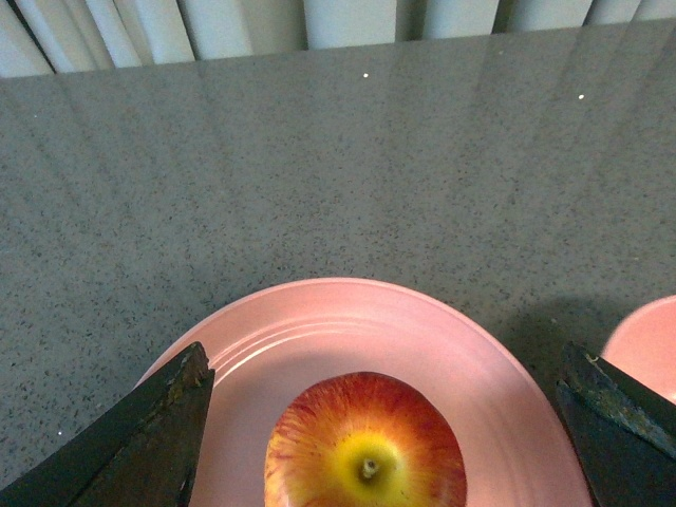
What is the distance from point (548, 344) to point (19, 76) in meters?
0.53

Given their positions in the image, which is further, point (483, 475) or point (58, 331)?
point (58, 331)

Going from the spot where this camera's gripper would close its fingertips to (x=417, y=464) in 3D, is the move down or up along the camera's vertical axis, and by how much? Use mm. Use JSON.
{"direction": "down", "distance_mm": 43}

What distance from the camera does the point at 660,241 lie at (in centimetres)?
28.1

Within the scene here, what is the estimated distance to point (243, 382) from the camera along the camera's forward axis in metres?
0.21

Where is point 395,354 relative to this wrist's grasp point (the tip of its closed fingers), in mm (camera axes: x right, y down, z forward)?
(21, 28, 116)

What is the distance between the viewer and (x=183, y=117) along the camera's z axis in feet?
1.23

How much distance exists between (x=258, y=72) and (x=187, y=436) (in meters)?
0.41

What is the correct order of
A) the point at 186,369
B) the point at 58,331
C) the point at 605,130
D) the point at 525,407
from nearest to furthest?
the point at 186,369, the point at 525,407, the point at 58,331, the point at 605,130

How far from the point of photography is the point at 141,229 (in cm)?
29.1

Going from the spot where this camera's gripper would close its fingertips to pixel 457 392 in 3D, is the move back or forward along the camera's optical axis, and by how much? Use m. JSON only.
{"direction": "forward", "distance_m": 0.101}

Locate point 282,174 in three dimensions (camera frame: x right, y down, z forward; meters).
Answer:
(-0.043, -0.066, 0.326)

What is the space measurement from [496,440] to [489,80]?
0.35 m

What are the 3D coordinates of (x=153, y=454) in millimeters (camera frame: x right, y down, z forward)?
(-33, 35, 75)

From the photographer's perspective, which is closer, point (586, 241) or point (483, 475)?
point (483, 475)

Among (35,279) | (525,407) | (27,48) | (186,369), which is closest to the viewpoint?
(186,369)

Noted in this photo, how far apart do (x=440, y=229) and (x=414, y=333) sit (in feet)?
0.32

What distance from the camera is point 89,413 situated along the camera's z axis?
212 millimetres

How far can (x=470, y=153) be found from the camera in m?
0.34

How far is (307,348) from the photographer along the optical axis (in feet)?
0.72

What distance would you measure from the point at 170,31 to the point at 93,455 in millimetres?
436

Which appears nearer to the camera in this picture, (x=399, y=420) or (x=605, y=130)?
(x=399, y=420)

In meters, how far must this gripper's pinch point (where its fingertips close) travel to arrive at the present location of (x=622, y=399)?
0.05

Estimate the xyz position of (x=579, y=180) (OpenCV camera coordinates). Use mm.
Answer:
(185, -61, 320)

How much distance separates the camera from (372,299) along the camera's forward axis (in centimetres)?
22.2

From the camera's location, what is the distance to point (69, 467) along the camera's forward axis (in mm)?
64

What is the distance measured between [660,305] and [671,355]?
3.3 centimetres
